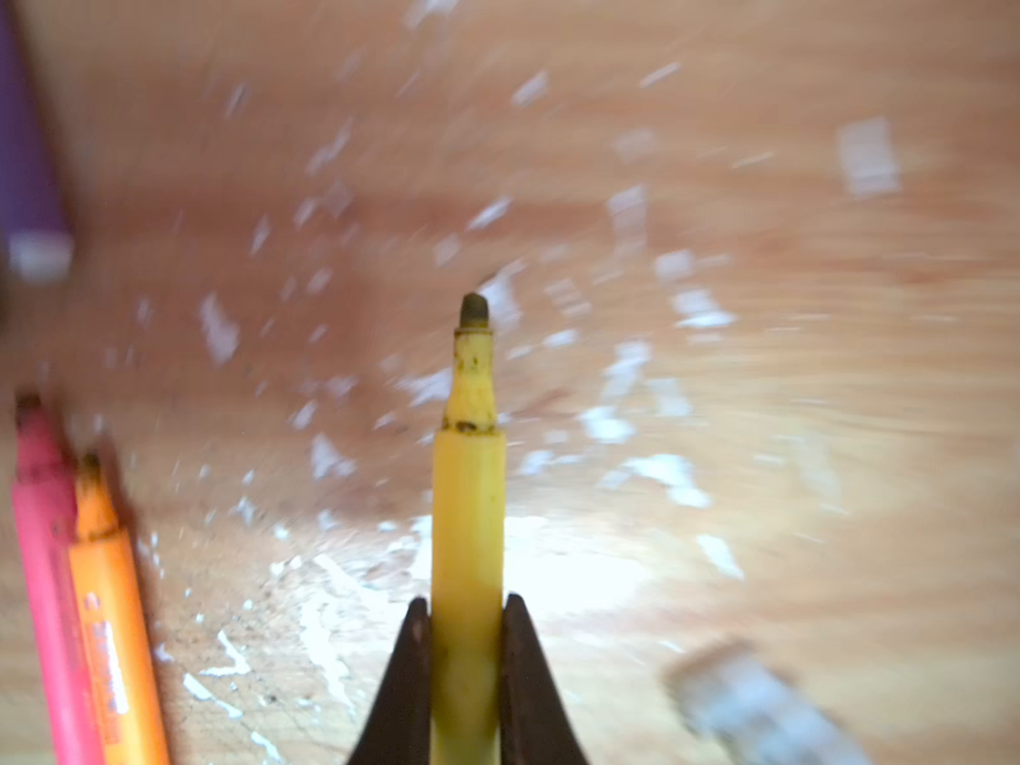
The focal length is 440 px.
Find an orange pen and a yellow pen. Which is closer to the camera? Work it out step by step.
Orange pen: pixel (101, 555), depth ≈ 13.6 cm
Yellow pen: pixel (458, 658), depth ≈ 7.4 cm
Compare the depths: 7.4 < 13.6
Closer to the camera: yellow pen
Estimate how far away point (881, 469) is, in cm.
17.8
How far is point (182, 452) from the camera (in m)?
0.15
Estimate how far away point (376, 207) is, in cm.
15.5
